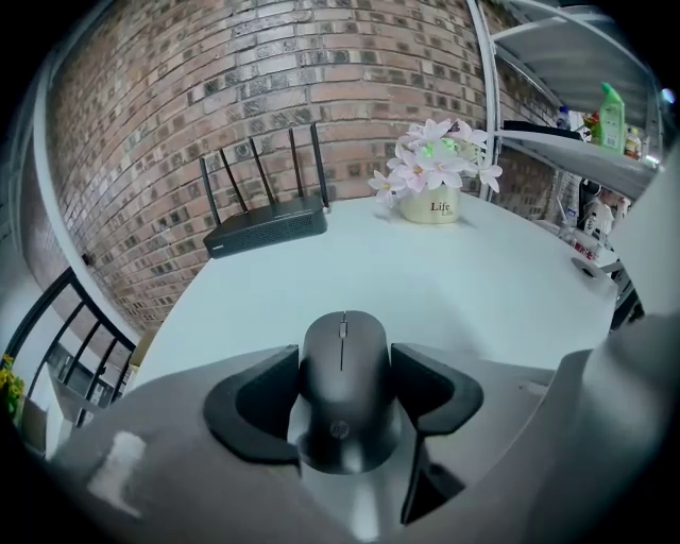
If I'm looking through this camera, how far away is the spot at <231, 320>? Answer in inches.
5.9 inches
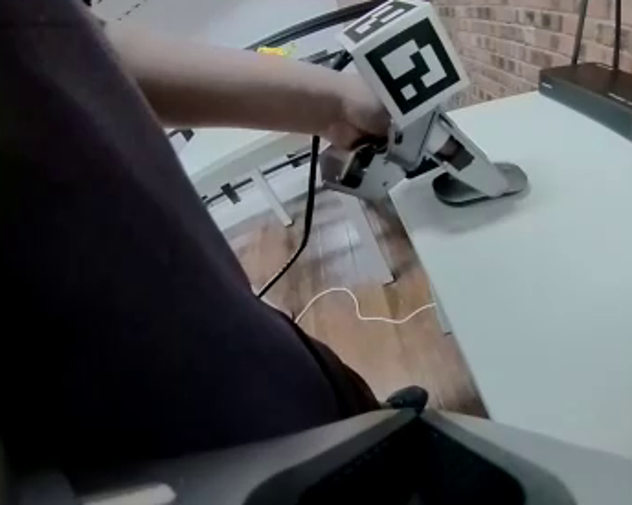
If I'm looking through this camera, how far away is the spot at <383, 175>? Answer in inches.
9.7 inches
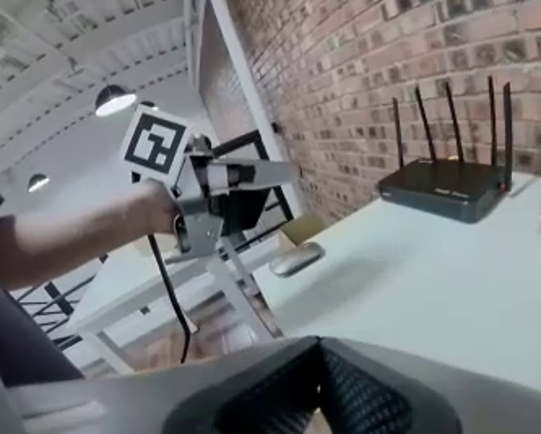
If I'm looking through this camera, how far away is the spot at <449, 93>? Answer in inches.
16.1 inches
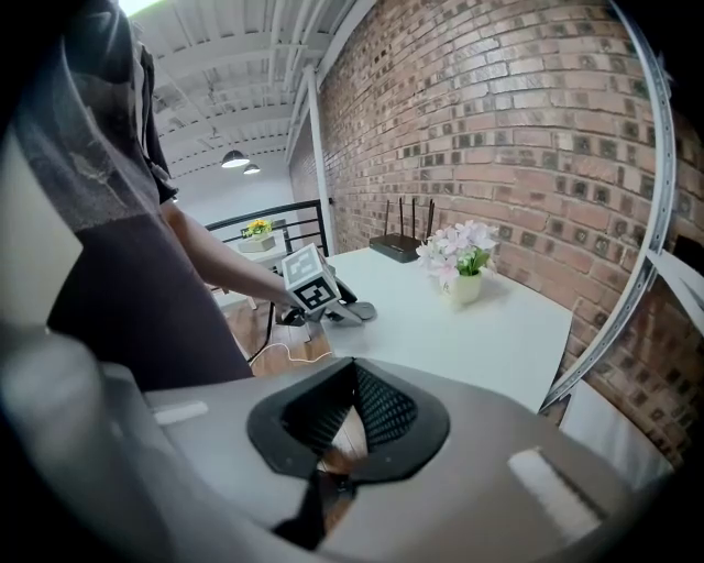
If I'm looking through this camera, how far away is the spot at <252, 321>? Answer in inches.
59.1 inches
